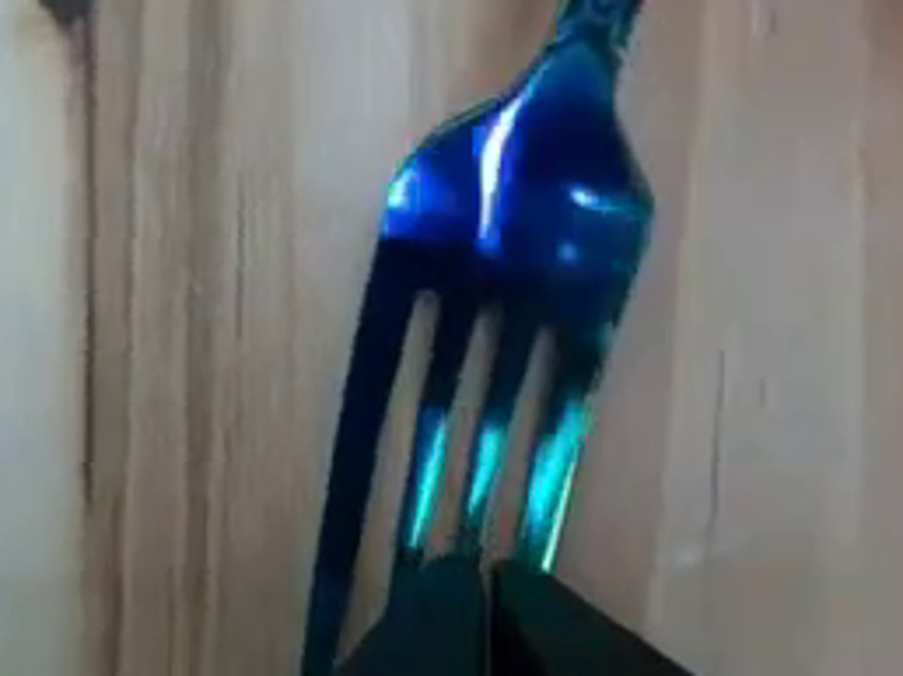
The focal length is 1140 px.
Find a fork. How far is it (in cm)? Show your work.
Position in the image: (516, 208)
Edge pixels: (379, 220), (635, 276)
Span in pixels = √((635 − 379)² + (276 − 220)²) = 262 px
Real span ≈ 2.7 cm
Depth = focal length × real span / span in pixels = 1140 × 2.7 / 262 = 11.7 cm
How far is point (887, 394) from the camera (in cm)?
11.9
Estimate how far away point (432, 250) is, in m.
0.113
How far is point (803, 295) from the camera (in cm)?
11.8
